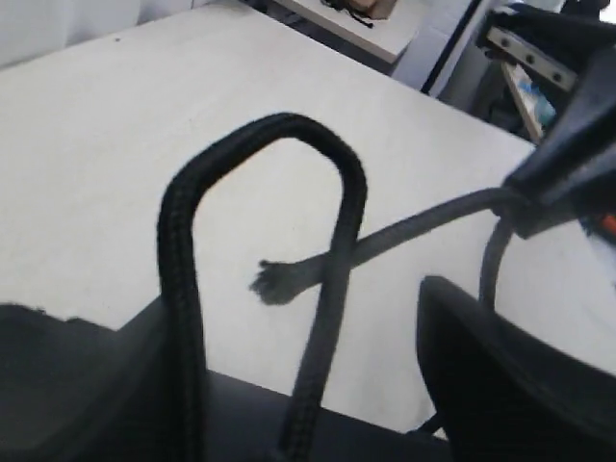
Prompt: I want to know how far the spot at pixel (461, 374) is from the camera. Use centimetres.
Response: Around 9.6cm.

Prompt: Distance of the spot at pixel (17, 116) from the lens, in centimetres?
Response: 41.9cm or so.

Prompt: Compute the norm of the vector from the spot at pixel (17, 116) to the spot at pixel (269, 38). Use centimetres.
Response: ~53.8cm

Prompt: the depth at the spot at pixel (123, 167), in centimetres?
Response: About 42.1cm.

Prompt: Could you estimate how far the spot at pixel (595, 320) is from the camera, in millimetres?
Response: 518mm.

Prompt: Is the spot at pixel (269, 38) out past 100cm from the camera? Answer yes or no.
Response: no

